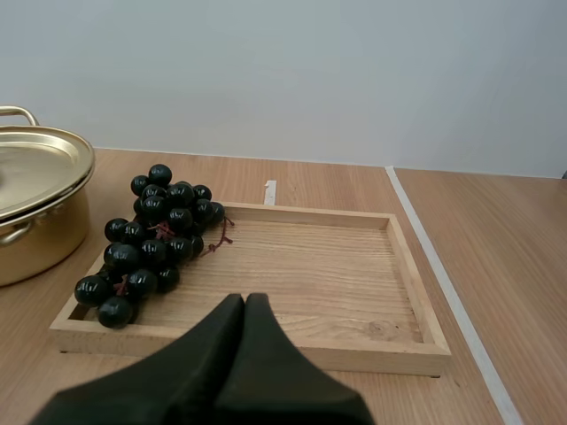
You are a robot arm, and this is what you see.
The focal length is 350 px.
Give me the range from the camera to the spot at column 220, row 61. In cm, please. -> 41.2 cm
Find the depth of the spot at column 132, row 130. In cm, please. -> 46.8 cm
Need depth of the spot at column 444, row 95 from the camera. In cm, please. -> 43.1 cm
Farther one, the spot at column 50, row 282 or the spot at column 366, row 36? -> the spot at column 366, row 36
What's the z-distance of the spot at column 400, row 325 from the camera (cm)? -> 25.9 cm
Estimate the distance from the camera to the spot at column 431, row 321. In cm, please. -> 24.4 cm
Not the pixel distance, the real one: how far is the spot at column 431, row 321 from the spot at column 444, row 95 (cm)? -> 30.9 cm
